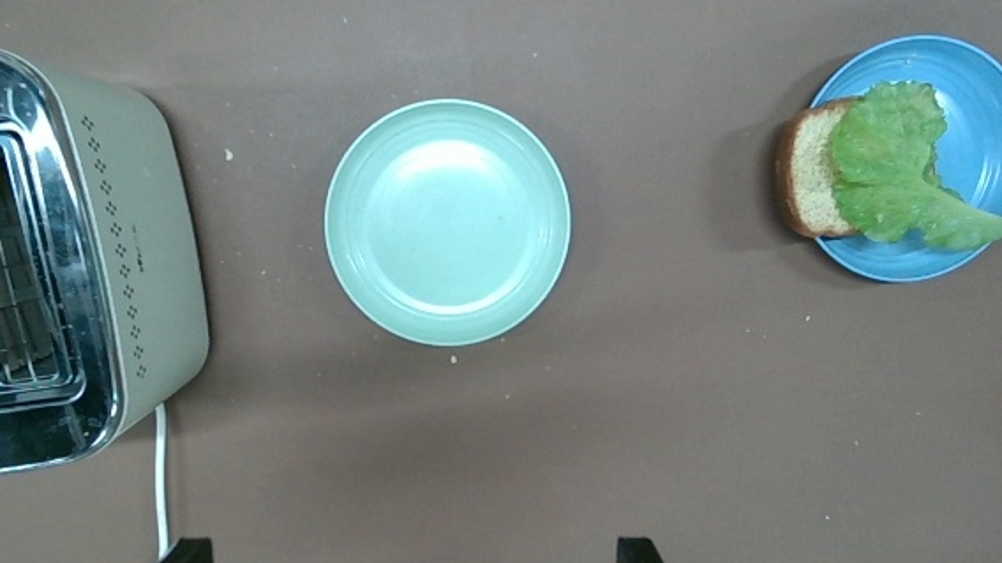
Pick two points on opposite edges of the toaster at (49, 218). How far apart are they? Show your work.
True span ≈ 23.7 cm
Edges: (49, 67), (49, 465)
Apparent span = 465 − 67 = 398 px
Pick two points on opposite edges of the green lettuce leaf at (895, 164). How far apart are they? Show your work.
True span ≈ 14.1 cm
Edges: (857, 100), (945, 247)
Apparent span = √((945 − 857)² + (247 − 100)²) = 171 px
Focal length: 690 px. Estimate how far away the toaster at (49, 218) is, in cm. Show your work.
Distance from the camera = focal length × true span / apparent span = 690 × 23.7 / 398 = 41.1 cm
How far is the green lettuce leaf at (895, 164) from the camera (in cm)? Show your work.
Distance from the camera = focal length × true span / apparent span = 690 × 14.1 / 171 = 56.9 cm
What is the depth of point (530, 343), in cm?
59.6
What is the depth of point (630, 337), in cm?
59.8
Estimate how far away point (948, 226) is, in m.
0.54
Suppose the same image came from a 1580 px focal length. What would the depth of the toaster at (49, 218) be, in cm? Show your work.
Distance from the camera = focal length × true span / apparent span = 1580 × 23.7 / 398 = 94.1 cm
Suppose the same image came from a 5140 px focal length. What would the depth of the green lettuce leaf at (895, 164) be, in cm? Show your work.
Distance from the camera = focal length × true span / apparent span = 5140 × 14.1 / 171 = 423.8 cm
